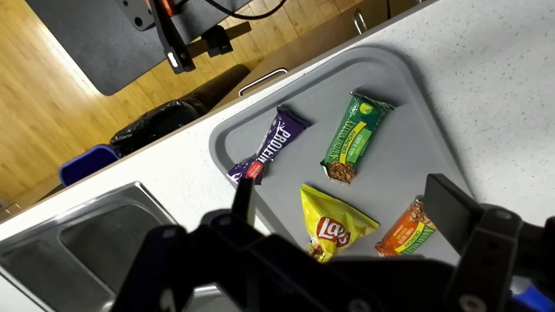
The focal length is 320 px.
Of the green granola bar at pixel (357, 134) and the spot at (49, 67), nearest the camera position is the green granola bar at pixel (357, 134).
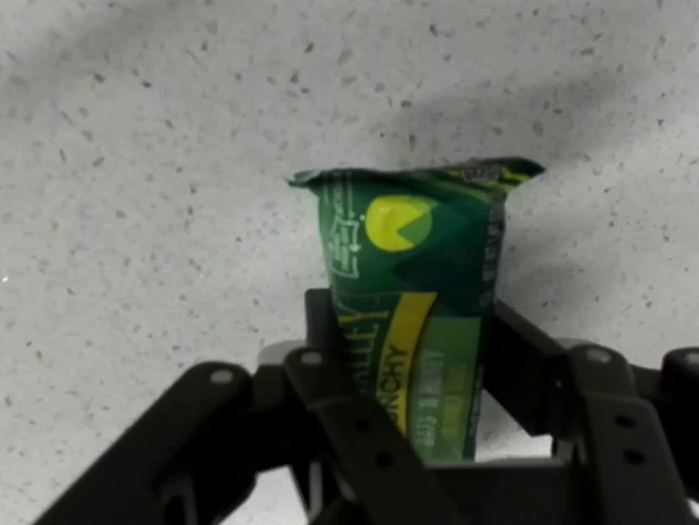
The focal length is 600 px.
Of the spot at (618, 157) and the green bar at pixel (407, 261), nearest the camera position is the green bar at pixel (407, 261).
